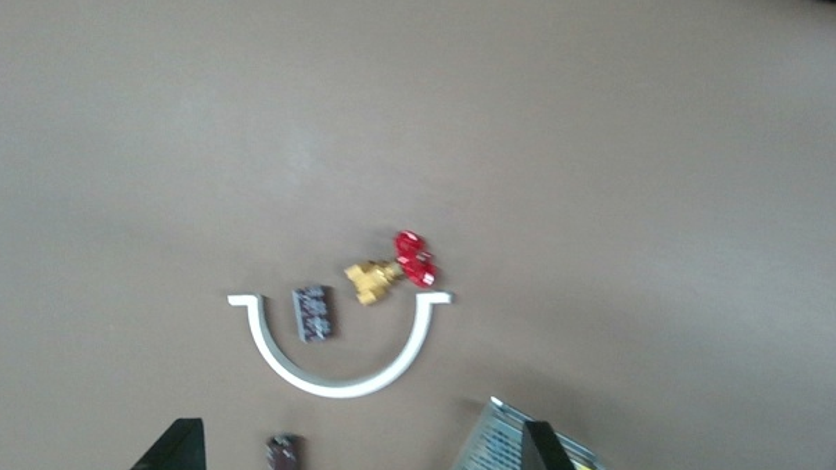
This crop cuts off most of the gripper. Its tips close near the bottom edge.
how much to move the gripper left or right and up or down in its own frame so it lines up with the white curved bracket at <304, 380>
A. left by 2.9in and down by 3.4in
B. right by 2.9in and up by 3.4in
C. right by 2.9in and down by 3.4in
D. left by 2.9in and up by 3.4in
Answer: A
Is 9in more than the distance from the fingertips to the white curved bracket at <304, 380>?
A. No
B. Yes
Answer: A
